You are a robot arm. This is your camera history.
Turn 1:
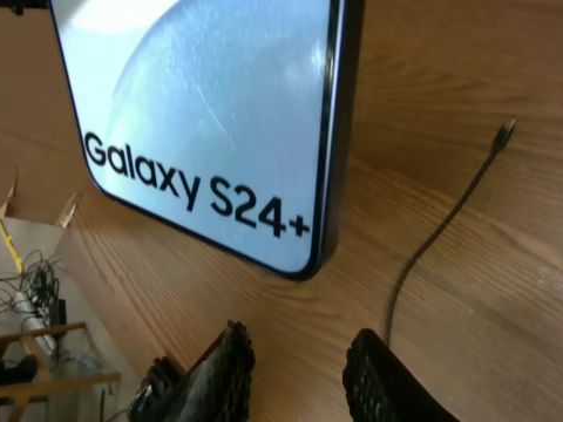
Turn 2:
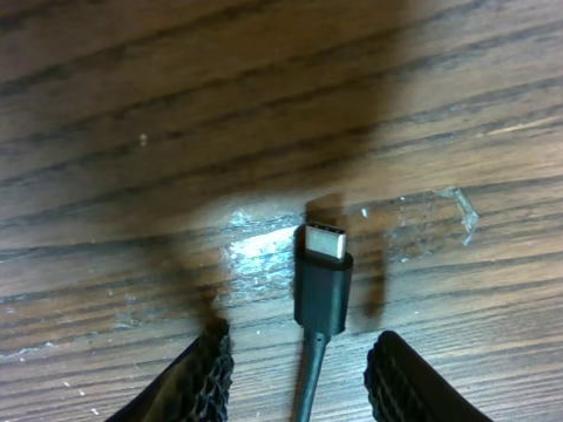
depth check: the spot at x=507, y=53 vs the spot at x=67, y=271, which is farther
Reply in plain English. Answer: The spot at x=67, y=271 is further.
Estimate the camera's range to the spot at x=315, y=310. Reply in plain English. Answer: It's roughly 8.4 cm from the lens.
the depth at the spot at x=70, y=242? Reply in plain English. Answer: Roughly 7.9 cm from the viewpoint.
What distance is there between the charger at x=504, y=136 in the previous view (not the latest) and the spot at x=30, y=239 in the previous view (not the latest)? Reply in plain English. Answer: Best guess: 324.5 cm.
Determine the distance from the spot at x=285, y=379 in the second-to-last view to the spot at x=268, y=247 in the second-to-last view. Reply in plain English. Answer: ~40.0 cm
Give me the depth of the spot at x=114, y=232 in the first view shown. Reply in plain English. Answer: Maybe 69.7 cm.
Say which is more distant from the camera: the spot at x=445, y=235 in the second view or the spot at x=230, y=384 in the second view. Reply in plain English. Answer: It's the spot at x=230, y=384 in the second view.
